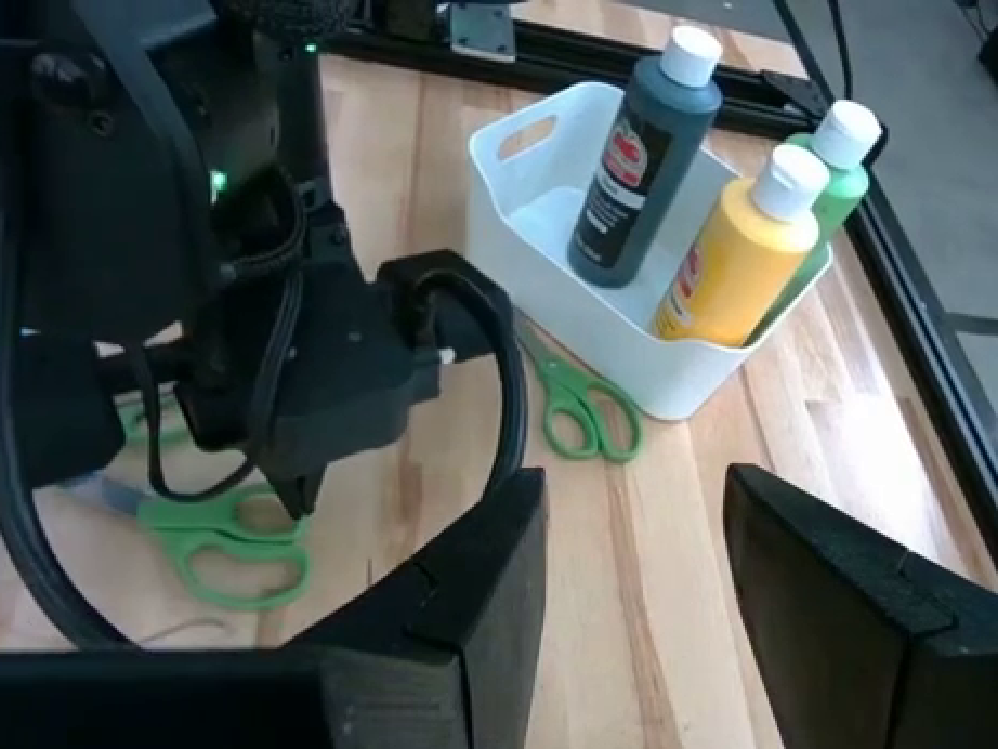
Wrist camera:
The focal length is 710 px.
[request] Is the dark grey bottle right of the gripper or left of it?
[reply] right
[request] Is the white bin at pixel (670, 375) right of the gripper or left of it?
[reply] right
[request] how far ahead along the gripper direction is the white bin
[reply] 262 millimeters
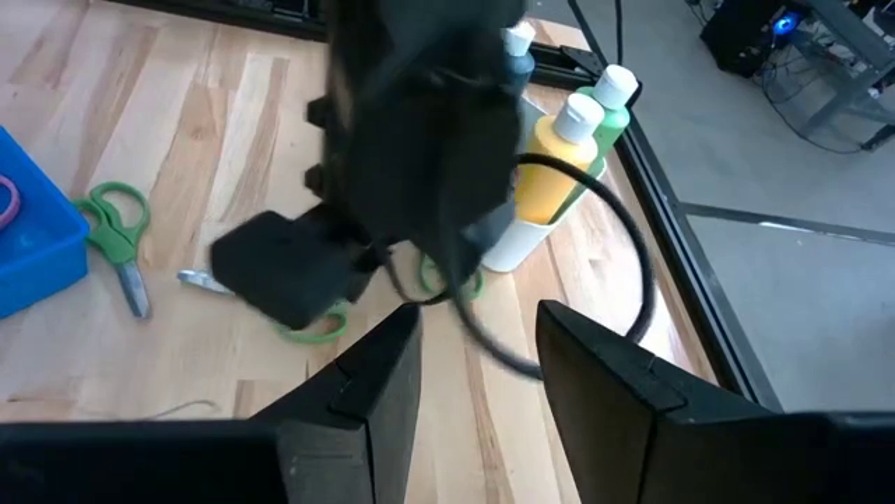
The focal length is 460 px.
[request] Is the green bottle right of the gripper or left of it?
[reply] right
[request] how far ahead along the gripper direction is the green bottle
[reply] 267 millimeters
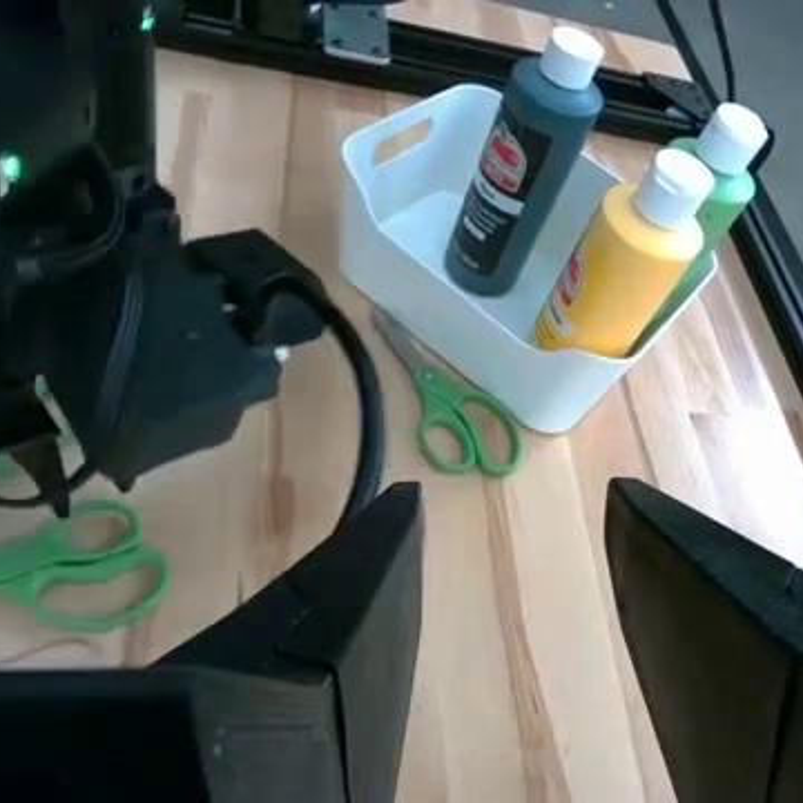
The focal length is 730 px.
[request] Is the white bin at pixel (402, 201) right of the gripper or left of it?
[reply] left
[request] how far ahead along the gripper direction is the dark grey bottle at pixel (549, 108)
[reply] 289 millimeters
